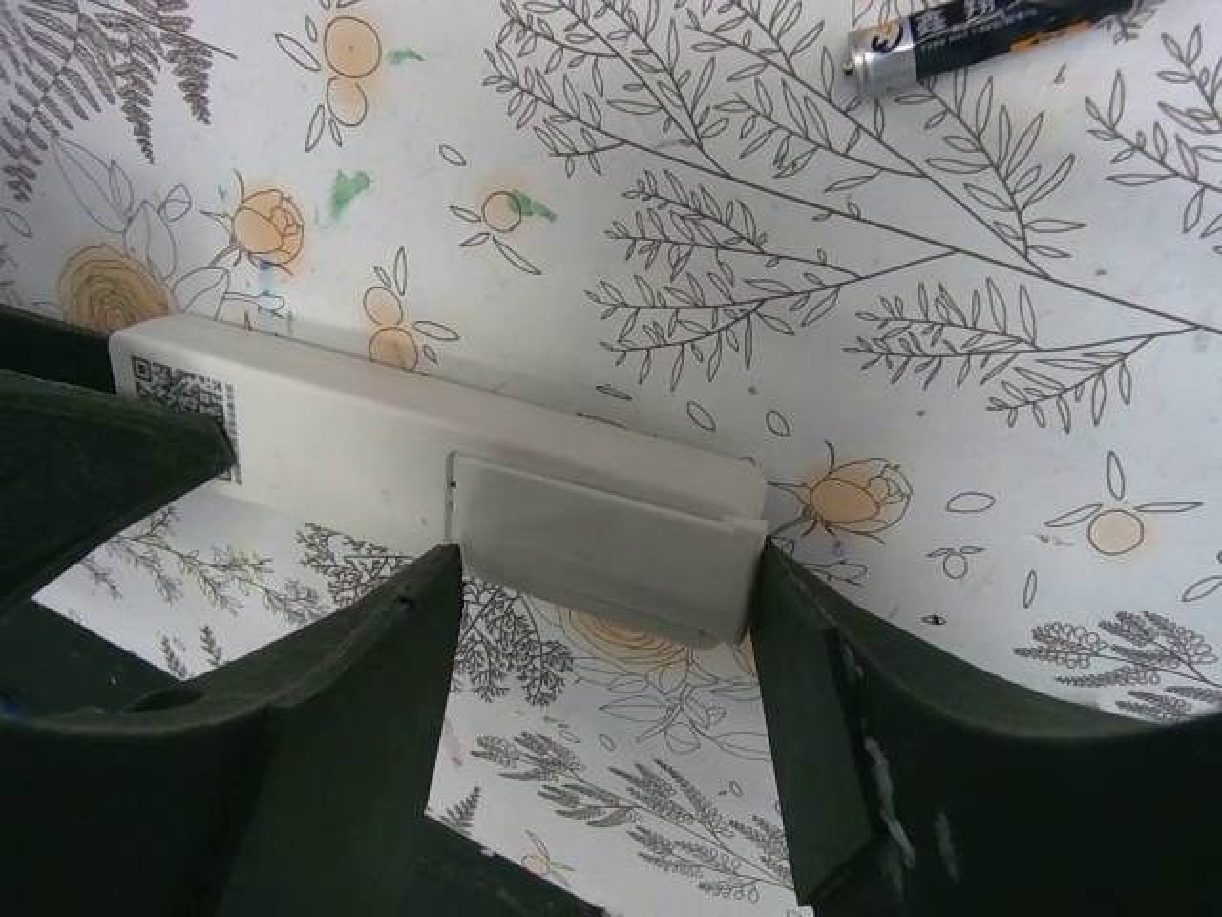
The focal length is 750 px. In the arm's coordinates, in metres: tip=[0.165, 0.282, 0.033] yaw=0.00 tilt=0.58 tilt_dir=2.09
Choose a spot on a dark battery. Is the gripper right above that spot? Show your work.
Dark battery: pixel (961, 33)
Spot straight below the gripper: (604, 563)
Offset right in the picture ~ 0.053 m
Offset up in the picture ~ 0.091 m
Picture right, in the arm's axes = (cos(yaw), sin(yaw)) = (cos(0.00), sin(0.00)) = (1.000, 0.000)
Picture up, in the arm's axes = (-sin(yaw), cos(yaw)) = (0.000, 1.000)
Move = offset right * picture right + offset up * picture up = 0.053 * (1.000, 0.000) + 0.091 * (0.000, 1.000) = (0.053, 0.091) m
New position = tip + move = (0.165, 0.282) + (0.053, 0.091) = (0.218, 0.373) m
Distance to move = sqrt(0.053**2 + 0.091**2) = 0.105 m
Lined up (within 0.02 m)? 0.105 >= 0.02, so no
